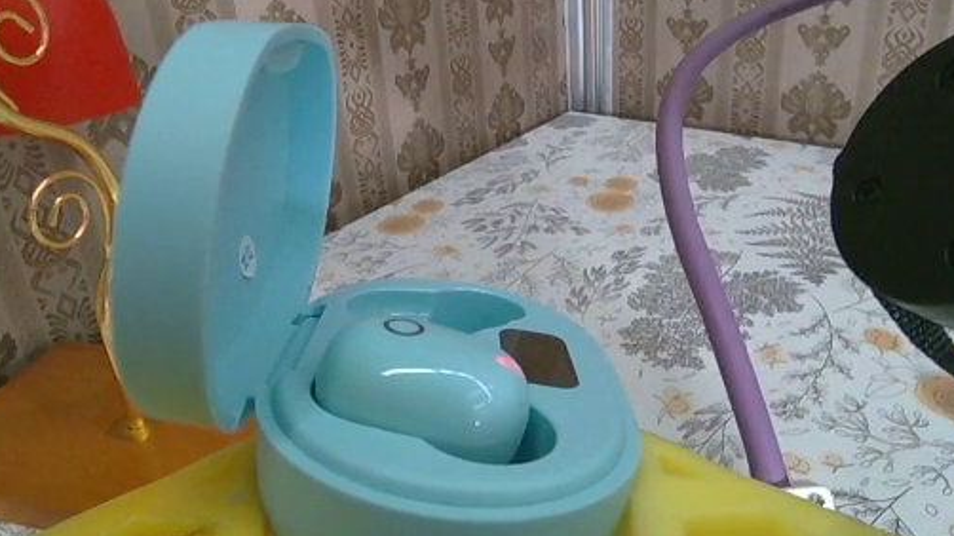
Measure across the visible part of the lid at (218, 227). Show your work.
True size ≈ 3.6 cm
Edges: (191, 422), (248, 23)
Size in the image = √((248 - 191)² + (422 - 23)²) = 403 px
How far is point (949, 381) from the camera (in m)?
0.390
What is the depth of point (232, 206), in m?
0.079
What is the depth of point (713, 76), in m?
0.826
